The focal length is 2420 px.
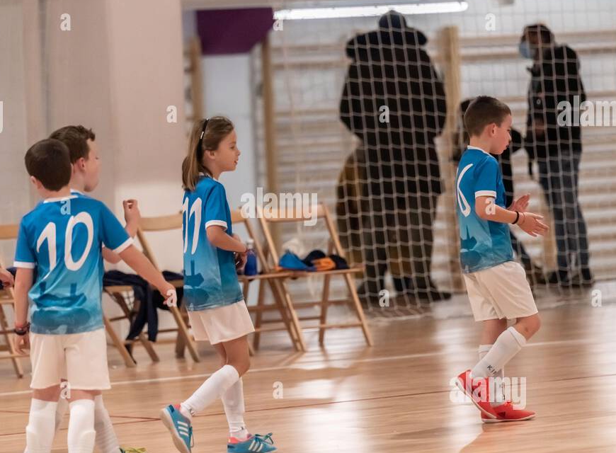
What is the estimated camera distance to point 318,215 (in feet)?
48.1

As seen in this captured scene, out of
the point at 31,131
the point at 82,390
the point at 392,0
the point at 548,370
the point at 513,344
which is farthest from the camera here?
the point at 392,0

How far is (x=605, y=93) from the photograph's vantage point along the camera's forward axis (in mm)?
22933

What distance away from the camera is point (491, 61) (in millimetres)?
22515

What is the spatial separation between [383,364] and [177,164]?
12.9 feet

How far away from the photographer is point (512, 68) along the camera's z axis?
75.7 ft

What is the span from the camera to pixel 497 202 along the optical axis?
8650 millimetres

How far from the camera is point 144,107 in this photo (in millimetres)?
15751

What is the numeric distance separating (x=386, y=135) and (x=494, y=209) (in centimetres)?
977

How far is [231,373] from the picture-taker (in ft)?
25.4

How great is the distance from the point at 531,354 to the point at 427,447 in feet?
14.9

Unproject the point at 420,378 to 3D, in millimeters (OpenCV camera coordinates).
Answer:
(507, 686, 10925)

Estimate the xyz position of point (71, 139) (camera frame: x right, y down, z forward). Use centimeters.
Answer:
(-71, -26, 725)

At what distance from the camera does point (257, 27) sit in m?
23.7

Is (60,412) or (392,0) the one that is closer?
(60,412)

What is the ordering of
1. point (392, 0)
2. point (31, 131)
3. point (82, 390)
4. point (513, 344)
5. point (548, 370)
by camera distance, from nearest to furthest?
point (82, 390) → point (513, 344) → point (548, 370) → point (31, 131) → point (392, 0)

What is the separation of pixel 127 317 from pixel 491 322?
5.95 m

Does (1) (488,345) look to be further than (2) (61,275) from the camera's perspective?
Yes

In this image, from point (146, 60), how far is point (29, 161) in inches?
353

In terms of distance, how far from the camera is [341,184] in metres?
18.5

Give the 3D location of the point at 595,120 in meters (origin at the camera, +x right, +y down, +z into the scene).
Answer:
(2.75, -1.01, 23.17)

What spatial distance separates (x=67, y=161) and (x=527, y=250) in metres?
16.0
